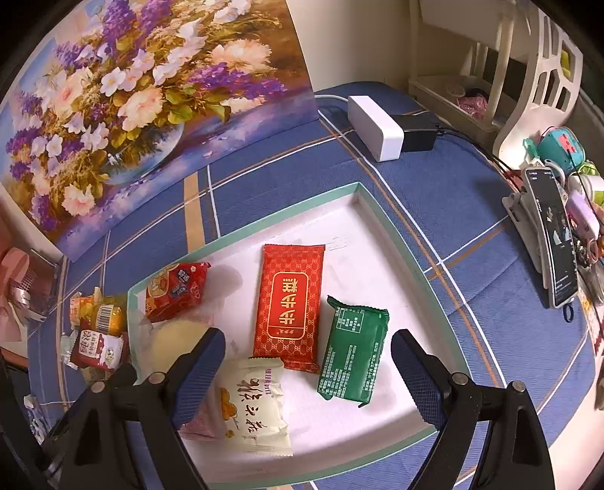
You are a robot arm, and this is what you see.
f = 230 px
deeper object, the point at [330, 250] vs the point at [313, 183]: The point at [313, 183].
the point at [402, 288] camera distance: 19.7 centimetres.
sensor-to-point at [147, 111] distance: 21.5 centimetres.
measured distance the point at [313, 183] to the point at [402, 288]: 15.8 centimetres.
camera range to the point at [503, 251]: 19.0 centimetres.
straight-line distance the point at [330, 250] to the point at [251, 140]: 22.9 centimetres.
